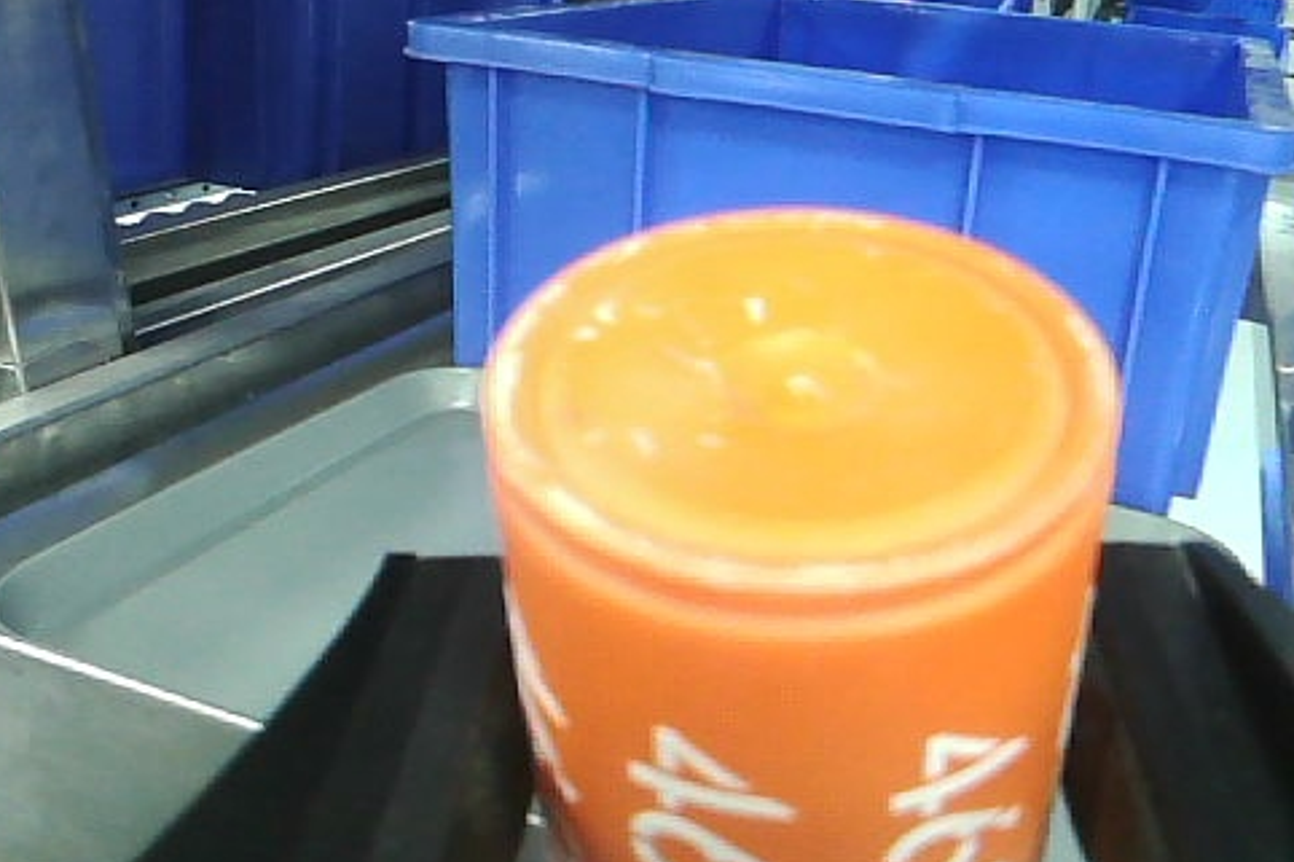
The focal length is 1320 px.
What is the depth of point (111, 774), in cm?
35.2
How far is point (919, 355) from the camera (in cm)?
9.6
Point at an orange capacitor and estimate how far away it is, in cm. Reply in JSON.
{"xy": [801, 479], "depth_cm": 8.4}
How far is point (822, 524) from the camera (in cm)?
8.1
